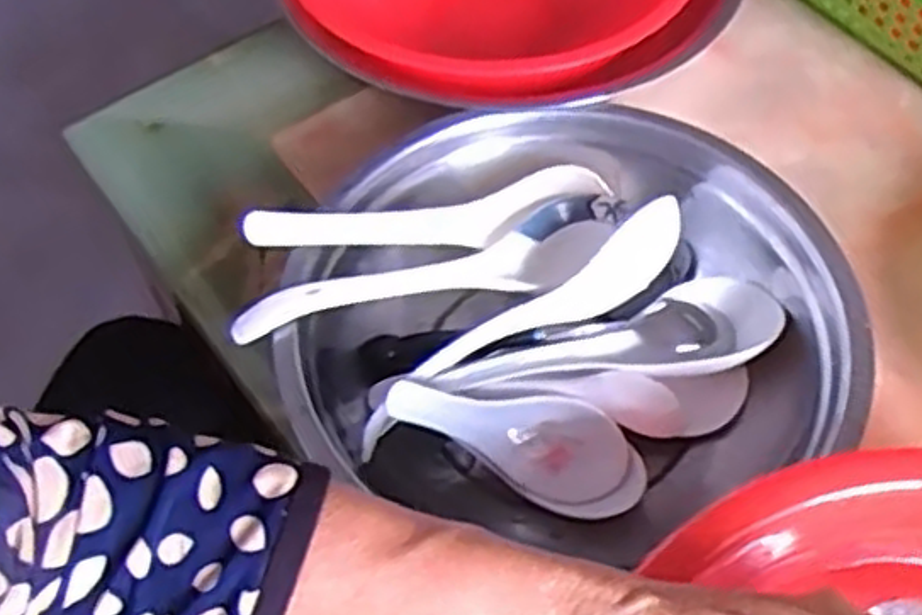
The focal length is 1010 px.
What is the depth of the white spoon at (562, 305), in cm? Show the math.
Edges: (420, 380), (677, 198)
True size parallel to the image plane ~ 15.3 cm
Size in the image = sqrt((677 - 420)**2 + (380 - 198)**2) = 315 px
Distance from the camera = focal length * true size / size in the image = 1010 * 15.3 / 315 = 49.1 cm
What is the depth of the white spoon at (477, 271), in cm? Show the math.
Edges: (239, 345), (609, 225)
True size parallel to the image plane ~ 19.3 cm
Size in the image = sqrt((609 - 239)**2 + (345 - 225)**2) = 389 px
Distance from the camera = focal length * true size / size in the image = 1010 * 19.3 / 389 = 50.1 cm
